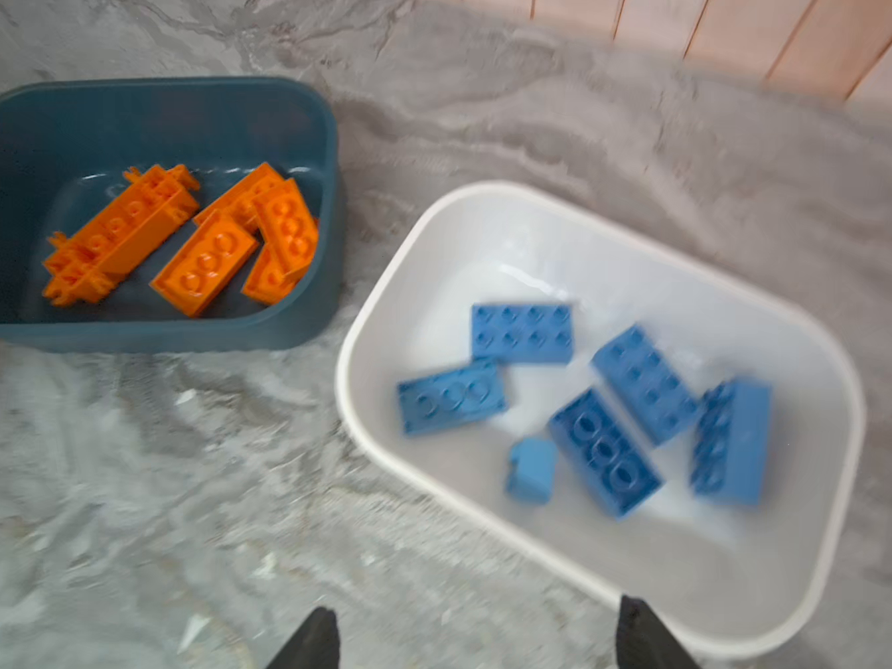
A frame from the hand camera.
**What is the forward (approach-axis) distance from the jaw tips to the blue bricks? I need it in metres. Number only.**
0.194

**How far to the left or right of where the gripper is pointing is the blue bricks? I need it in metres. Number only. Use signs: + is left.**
-0.035

